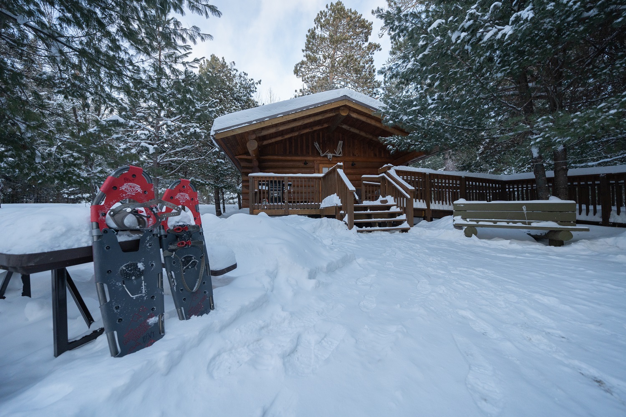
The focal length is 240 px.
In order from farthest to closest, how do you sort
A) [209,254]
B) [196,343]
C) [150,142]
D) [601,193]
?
1. [150,142]
2. [601,193]
3. [209,254]
4. [196,343]

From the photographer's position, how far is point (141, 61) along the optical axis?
4.02 m

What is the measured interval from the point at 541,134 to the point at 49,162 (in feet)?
27.3

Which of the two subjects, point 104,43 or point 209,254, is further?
point 104,43

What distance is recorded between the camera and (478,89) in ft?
19.1

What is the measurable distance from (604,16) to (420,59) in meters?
2.92

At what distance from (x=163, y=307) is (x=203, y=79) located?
173 inches

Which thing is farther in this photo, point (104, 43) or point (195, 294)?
point (104, 43)

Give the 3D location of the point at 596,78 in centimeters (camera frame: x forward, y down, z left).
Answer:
(533, -288, -630)

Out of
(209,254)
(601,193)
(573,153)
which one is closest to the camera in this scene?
(209,254)

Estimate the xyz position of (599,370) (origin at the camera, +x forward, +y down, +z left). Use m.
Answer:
(1.43, 0.97, -1.70)

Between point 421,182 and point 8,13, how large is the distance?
9.24m

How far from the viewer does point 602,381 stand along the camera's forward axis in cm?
135

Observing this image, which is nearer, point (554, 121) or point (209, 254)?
point (209, 254)

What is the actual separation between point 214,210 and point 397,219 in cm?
1730

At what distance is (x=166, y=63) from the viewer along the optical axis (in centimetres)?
439

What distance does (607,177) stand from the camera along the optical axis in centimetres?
642

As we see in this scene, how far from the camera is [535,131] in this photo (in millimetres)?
4750

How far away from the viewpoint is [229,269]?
2195 mm

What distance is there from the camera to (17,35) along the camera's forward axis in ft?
10.2

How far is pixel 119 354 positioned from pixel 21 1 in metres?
4.24

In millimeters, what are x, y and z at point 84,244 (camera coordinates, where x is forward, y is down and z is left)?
(1367, 208, 1297)

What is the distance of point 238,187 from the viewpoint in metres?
18.6
